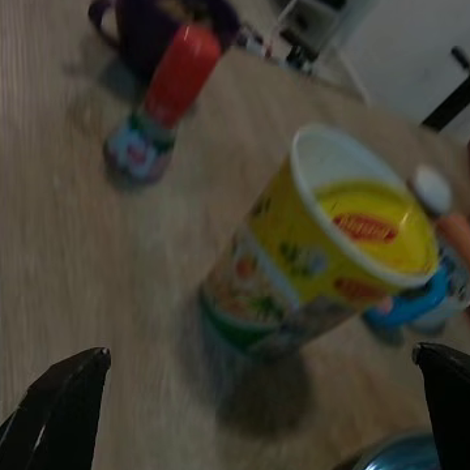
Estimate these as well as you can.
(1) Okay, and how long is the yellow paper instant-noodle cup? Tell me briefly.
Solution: That's around 111 millimetres.
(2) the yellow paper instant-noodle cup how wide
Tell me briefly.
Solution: 70 millimetres wide.
